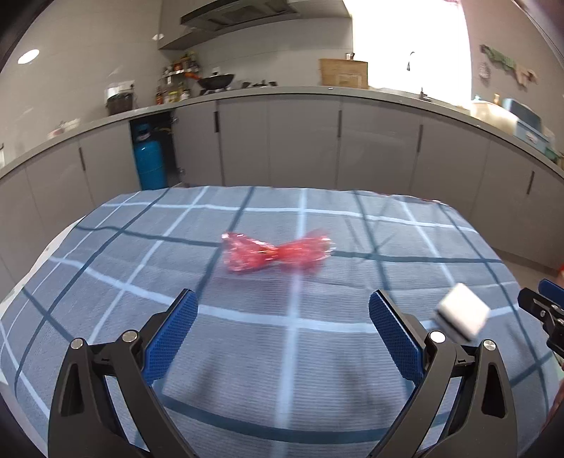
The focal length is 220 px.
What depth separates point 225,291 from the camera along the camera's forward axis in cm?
22.0

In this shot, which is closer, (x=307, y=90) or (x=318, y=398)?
(x=318, y=398)

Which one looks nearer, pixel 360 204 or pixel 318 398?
pixel 318 398

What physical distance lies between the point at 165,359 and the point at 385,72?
1.78m

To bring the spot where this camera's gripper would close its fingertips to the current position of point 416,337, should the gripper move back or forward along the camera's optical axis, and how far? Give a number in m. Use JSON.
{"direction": "back", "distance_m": 0.067}

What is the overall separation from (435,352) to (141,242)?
1.192 feet

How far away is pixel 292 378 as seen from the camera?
14.2 cm

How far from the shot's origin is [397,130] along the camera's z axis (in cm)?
89.5

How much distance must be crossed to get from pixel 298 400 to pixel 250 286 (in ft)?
0.43

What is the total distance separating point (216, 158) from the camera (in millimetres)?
1434

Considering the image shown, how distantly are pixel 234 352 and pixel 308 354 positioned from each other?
0.06 meters

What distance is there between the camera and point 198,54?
1.54 meters

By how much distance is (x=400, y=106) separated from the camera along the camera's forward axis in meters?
0.82

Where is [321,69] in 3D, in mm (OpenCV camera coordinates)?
(272, -1136, 1202)

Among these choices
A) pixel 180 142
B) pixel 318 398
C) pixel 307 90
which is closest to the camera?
pixel 318 398

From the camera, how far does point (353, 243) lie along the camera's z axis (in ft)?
0.94

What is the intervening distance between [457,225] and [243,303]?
417 millimetres

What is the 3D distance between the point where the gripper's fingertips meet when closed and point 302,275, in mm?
111

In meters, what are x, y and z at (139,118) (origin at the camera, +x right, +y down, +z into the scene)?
(-1.096, -0.864, 1.233)

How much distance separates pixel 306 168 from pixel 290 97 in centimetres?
42.6

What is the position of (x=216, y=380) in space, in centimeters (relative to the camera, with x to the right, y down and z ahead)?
(-5.2, 11.9, 13.8)

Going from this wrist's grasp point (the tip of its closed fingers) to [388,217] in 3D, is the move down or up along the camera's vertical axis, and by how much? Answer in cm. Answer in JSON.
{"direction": "up", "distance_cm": 6.0}

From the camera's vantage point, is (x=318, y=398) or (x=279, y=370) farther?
(x=279, y=370)

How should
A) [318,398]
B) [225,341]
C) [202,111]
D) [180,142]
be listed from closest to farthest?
[318,398], [225,341], [202,111], [180,142]

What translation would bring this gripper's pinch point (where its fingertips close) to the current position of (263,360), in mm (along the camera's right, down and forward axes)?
(-15, 71, 26)

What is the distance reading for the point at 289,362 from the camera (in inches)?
6.07

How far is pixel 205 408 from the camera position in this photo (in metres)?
0.12
